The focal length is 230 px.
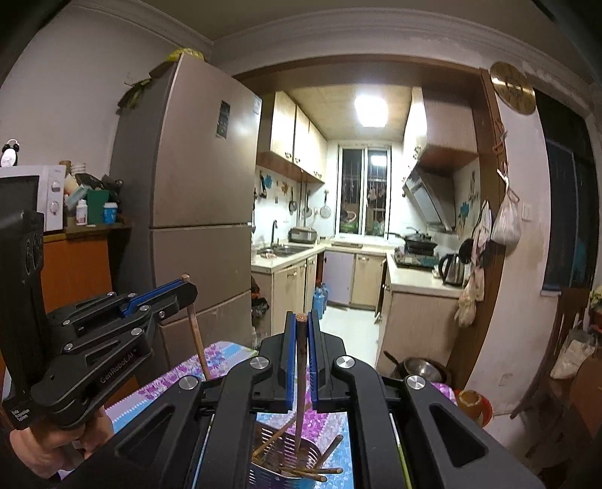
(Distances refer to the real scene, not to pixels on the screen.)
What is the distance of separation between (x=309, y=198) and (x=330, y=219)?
45.0cm

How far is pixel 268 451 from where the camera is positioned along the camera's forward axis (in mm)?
259

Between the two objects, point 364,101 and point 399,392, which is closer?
point 399,392

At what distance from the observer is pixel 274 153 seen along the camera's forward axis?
174.2 cm

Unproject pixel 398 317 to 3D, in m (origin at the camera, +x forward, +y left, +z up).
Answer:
(1.331, -0.621, -0.382)

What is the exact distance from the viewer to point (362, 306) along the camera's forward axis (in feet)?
9.44

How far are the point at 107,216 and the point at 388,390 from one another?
956 millimetres

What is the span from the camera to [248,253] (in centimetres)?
114.9

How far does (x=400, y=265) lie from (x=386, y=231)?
4.811 feet

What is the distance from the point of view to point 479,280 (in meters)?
0.95

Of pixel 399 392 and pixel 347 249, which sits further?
pixel 347 249

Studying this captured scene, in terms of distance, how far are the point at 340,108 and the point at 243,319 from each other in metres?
2.21

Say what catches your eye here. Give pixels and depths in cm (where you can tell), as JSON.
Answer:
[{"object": "darker chopstick", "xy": [301, 361]}, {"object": "metal bowl", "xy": [421, 367], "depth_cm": 122.7}, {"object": "tall fridge", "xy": [188, 196], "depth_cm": 75.8}, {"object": "microwave", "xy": [34, 196]}]

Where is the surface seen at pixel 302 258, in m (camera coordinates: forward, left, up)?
(2.139, -0.027, -0.016)

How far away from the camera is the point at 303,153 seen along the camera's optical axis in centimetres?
227.9

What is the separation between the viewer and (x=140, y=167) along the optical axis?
0.68m

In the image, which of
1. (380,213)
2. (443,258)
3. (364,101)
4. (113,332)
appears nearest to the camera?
(113,332)

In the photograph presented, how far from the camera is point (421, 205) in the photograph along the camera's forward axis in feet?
7.23
